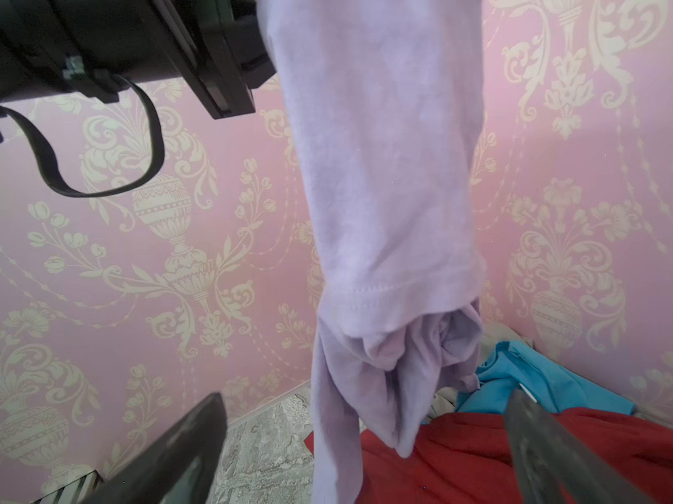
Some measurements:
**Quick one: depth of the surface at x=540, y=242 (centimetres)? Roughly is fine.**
42 centimetres, roughly.

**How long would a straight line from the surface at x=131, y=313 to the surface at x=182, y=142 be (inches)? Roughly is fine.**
About 11 inches apart.

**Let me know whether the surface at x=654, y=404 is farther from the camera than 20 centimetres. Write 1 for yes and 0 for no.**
1

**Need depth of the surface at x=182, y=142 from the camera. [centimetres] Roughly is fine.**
It's roughly 49 centimetres from the lens.

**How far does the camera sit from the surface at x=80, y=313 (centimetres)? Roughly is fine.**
Estimated at 49 centimetres.

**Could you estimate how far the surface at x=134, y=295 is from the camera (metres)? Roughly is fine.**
0.51 metres from the camera.

